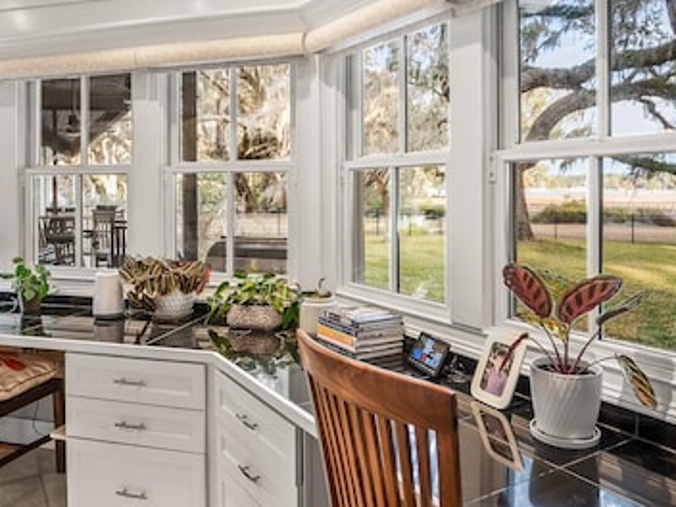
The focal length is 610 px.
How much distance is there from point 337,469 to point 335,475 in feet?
0.07

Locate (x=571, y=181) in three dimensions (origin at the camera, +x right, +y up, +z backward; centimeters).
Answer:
(69, 21, -182)

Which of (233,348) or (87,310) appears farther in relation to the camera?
(87,310)

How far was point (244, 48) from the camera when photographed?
2671 mm

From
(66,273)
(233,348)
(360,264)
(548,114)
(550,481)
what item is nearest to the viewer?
(550,481)

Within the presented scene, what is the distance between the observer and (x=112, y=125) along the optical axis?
10.2 feet

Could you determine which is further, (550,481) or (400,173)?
(400,173)

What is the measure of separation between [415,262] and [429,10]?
3.15 ft

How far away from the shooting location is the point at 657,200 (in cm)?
171

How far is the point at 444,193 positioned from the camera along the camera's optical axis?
2242mm

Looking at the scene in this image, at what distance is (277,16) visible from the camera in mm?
2648

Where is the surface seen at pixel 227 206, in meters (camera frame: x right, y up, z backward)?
(-0.54, 0.23, -2.96)

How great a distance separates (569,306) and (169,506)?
1.61m

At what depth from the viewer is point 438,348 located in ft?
6.47

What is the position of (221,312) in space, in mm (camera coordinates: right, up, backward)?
(-518, -258, -2695)

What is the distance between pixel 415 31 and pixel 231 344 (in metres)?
1.37

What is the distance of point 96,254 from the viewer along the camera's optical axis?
3199 mm

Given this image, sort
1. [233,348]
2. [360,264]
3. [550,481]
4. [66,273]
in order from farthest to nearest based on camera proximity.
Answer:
[66,273], [360,264], [233,348], [550,481]

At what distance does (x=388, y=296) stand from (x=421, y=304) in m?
0.18

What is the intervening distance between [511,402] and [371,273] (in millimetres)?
1007

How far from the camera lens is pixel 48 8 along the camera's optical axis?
3004 mm

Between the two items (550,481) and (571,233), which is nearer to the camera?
(550,481)

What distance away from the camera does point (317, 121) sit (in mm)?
2720
